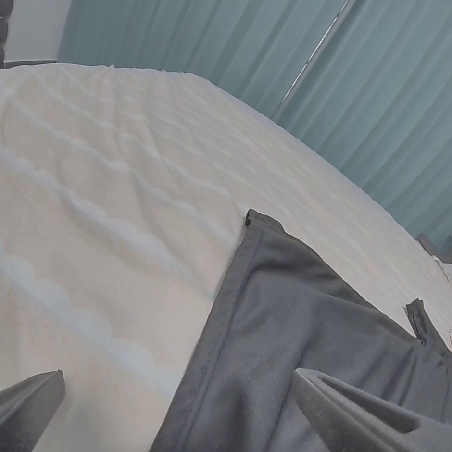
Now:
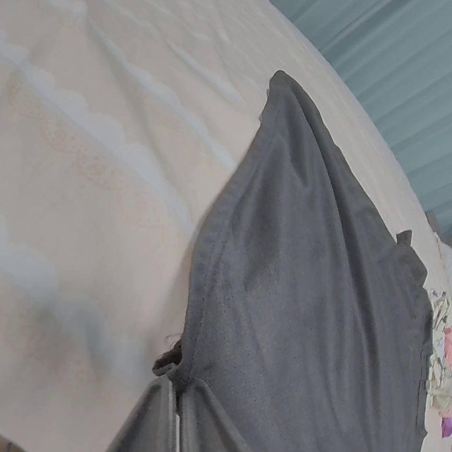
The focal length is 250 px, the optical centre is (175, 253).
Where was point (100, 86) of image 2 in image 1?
out of view
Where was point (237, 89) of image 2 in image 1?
[163, 230]
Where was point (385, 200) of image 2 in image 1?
[376, 267]
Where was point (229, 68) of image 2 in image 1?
[153, 200]
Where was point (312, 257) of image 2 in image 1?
out of view
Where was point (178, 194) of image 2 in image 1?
out of view
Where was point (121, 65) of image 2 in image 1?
out of view
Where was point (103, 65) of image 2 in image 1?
out of view
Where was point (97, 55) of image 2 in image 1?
out of view
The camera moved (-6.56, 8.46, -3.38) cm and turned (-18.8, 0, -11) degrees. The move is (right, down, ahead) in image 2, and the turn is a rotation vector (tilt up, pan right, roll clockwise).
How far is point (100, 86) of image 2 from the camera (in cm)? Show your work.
Same point in image 1: out of view, so can't triangulate
Depth by eye: about 13.5 cm
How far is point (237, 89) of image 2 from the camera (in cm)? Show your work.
Same point in image 1: (163, 230)
Lens distortion: too large to triangulate
Depth by eye: about 23.0 cm
